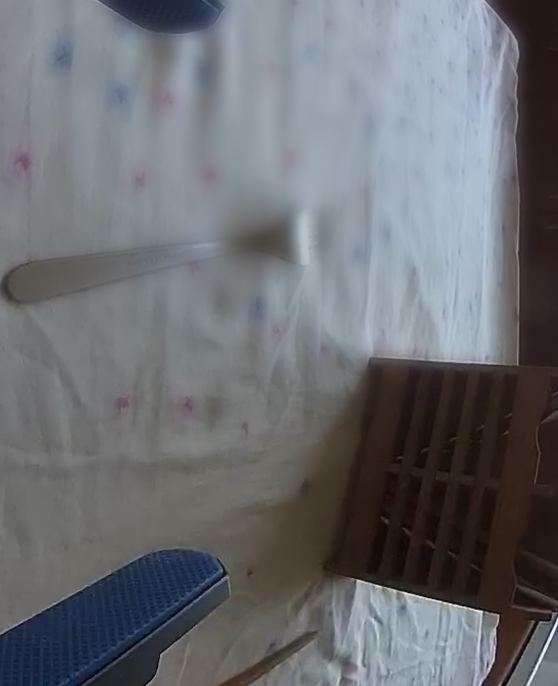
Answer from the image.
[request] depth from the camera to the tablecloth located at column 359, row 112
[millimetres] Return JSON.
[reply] {"result_mm": 356}
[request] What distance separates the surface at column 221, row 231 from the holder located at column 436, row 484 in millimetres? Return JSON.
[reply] {"result_mm": 194}
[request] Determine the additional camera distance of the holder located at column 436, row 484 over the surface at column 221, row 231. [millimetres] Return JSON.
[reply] {"result_mm": 82}
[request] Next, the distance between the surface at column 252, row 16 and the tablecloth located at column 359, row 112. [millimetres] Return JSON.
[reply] {"result_mm": 109}
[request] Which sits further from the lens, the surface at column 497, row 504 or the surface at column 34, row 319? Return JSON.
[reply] {"result": "surface at column 497, row 504"}
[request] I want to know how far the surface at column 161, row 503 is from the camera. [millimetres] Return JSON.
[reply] {"result_mm": 258}
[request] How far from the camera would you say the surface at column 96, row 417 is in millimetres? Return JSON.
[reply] {"result_mm": 227}
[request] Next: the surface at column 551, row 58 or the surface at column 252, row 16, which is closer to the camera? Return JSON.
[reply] {"result": "surface at column 252, row 16"}
